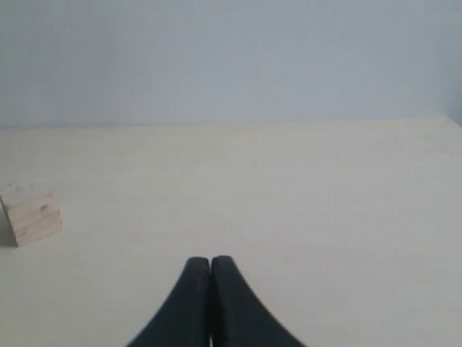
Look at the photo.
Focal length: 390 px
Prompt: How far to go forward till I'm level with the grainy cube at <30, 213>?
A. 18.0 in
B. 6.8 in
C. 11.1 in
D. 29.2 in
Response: C

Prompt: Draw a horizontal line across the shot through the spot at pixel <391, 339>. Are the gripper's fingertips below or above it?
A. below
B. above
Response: B

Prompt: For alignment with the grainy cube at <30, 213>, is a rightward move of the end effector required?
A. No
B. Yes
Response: A

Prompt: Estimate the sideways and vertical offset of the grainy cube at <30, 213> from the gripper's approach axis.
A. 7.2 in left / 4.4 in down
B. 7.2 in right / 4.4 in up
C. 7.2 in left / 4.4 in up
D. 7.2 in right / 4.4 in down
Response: A

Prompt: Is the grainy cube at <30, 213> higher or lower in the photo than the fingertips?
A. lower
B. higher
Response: B

